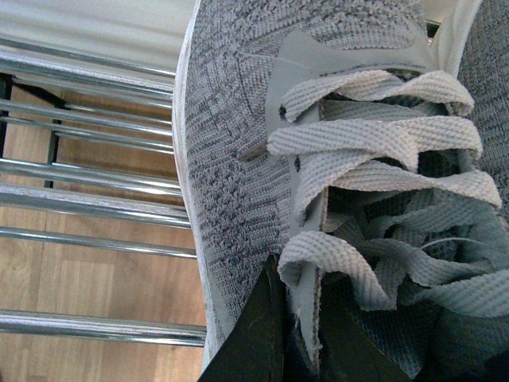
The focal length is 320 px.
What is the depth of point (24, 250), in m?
0.627
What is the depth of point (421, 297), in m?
0.074
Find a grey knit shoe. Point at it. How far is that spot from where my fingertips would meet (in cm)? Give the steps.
Where the fingertips would meet: at (281, 262), depth: about 10.2 cm
Grey knit shoe: at (329, 151), depth: about 6.7 cm
Ahead = object depth - fingertip depth = 6.7 - 10.2 = -3.5 cm
Right of the fingertips: about 0.7 cm
Down from the fingertips: about -3.1 cm
Distance = sqrt(ahead^2 + right^2 + down^2) = sqrt((-3.5)^2 + 0.7^2 + (-3.1)^2) = 4.7 cm
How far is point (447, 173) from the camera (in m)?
0.074
